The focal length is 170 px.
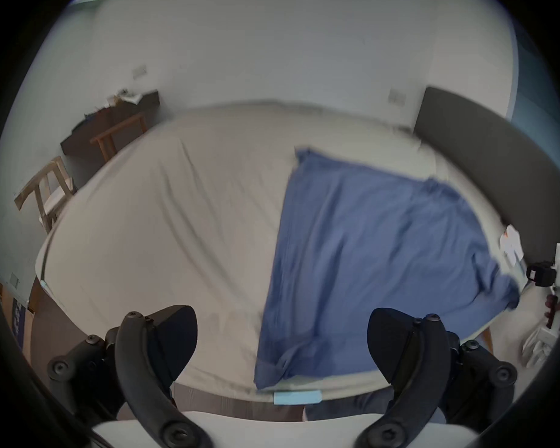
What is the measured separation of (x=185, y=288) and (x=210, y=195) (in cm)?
19.3

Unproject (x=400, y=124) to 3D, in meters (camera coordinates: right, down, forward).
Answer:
(1.093, -0.913, 1.148)

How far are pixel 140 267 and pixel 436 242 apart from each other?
55.8 cm

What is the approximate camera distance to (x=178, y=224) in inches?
10.86

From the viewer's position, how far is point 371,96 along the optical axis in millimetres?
1021

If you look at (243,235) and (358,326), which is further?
(243,235)

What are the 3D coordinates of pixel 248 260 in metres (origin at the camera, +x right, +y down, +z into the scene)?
(-0.045, 0.052, 0.242)

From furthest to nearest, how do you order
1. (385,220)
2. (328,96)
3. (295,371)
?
(328,96), (385,220), (295,371)

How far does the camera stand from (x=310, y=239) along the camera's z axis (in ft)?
0.880

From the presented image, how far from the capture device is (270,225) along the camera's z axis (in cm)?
28.6

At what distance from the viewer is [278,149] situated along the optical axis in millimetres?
493

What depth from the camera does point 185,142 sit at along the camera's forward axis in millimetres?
542

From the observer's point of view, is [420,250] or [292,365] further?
[420,250]

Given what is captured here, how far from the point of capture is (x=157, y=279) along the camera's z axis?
8.14 inches

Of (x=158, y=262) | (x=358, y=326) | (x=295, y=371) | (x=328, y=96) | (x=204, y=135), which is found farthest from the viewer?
(x=328, y=96)

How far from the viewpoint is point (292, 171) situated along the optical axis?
1.317 ft

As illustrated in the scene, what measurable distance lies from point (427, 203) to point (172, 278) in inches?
23.27

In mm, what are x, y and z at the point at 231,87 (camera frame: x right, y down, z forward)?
(-383, -1051, 1025)

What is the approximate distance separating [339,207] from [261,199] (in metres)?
0.152

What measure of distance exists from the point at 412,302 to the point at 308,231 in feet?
0.683

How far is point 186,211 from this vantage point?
0.297 m

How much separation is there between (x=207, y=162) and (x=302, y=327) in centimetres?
44.5

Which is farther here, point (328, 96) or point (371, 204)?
point (328, 96)
